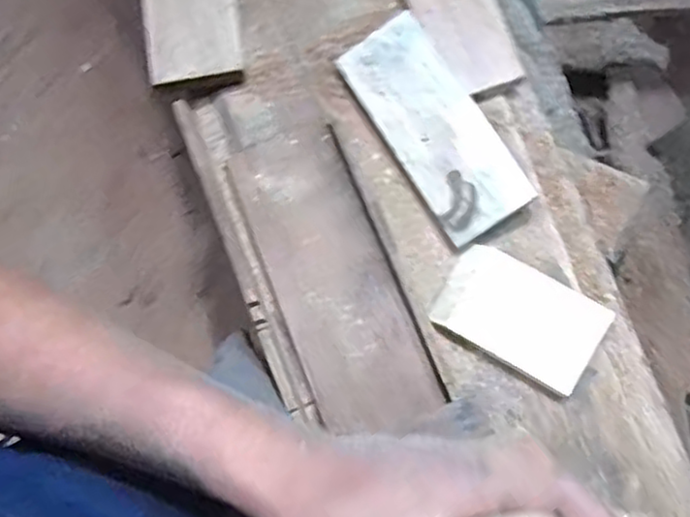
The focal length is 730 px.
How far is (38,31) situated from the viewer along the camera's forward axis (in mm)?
1656

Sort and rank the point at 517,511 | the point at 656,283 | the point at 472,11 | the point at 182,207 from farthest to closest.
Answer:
the point at 182,207
the point at 656,283
the point at 472,11
the point at 517,511

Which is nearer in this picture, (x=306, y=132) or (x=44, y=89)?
(x=306, y=132)

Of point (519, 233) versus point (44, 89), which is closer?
point (519, 233)

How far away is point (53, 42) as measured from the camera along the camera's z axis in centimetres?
165.6

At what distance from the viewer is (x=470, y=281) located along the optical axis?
0.83m

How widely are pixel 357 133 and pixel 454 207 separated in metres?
0.16

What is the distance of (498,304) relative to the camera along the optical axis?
2.694ft

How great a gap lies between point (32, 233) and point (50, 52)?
0.42m

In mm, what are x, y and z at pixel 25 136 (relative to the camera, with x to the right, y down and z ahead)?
(-717, -275, 1637)

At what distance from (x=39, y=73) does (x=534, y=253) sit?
128.2cm

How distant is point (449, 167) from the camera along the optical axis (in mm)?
845

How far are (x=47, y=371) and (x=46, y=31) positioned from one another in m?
1.53

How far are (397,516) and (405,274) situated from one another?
1.540 ft

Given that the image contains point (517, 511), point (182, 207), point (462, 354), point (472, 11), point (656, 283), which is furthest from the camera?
point (182, 207)

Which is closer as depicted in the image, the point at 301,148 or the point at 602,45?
the point at 301,148

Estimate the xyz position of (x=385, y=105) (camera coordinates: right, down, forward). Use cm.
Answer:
(4.9, -18.6, 88.1)

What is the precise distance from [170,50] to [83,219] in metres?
0.82

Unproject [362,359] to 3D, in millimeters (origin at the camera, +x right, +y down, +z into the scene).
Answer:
(19, 106, 764)

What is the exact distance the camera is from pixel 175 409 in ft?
1.07

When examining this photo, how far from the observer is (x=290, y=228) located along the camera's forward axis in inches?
31.82

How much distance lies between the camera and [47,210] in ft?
5.21

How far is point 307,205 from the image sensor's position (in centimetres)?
80.9
